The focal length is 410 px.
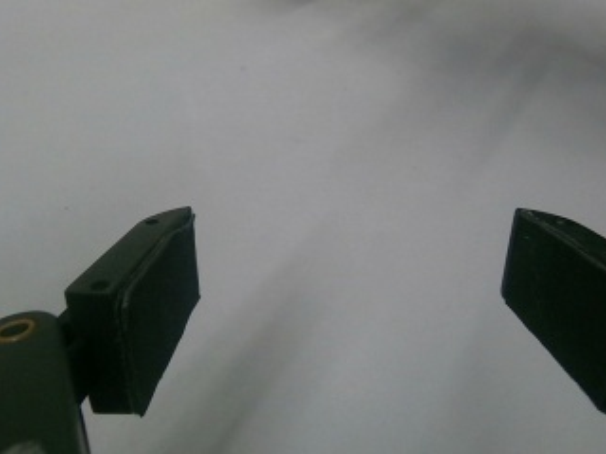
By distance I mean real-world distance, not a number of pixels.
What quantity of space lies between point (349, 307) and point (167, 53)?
0.599ft

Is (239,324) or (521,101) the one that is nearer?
(239,324)

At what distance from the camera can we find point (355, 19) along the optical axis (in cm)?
30.6

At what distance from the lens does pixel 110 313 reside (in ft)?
0.22

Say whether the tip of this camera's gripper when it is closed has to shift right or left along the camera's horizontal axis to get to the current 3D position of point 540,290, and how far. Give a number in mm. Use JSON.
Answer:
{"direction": "right", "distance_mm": 42}

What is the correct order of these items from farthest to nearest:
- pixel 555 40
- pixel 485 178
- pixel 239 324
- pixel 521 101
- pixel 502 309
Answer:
1. pixel 555 40
2. pixel 521 101
3. pixel 485 178
4. pixel 502 309
5. pixel 239 324

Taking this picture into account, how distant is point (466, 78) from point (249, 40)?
0.16 m

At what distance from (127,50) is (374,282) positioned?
19.2 cm

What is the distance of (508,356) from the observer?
0.18 meters

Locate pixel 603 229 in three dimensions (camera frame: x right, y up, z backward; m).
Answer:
(0.175, -0.002, -0.235)

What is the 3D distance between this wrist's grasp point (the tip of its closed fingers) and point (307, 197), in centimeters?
9.4

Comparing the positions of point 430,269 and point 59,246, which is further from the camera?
point 430,269

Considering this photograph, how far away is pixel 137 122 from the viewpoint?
0.21 m

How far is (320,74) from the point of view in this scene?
262 millimetres

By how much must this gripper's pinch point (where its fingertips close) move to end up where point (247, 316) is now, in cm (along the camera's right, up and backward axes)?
(-3.4, -3.4, -5.2)

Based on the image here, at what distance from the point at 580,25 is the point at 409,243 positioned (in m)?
0.34

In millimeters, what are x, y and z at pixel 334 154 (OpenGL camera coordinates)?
(17, 40, -224)

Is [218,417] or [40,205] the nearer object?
[218,417]

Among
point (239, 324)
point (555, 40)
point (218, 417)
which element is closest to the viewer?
point (218, 417)

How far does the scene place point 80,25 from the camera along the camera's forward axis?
24.2cm

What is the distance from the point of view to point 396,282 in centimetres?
18.6

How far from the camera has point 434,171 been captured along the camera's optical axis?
0.766 ft

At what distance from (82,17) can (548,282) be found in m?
0.28

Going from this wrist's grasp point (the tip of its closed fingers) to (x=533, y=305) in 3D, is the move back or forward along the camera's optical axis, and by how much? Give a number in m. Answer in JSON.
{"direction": "back", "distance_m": 0.018}

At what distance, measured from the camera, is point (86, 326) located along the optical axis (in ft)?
0.22

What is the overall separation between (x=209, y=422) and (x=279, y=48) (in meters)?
0.23

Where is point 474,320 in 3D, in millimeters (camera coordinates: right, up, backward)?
(77, -42, -183)
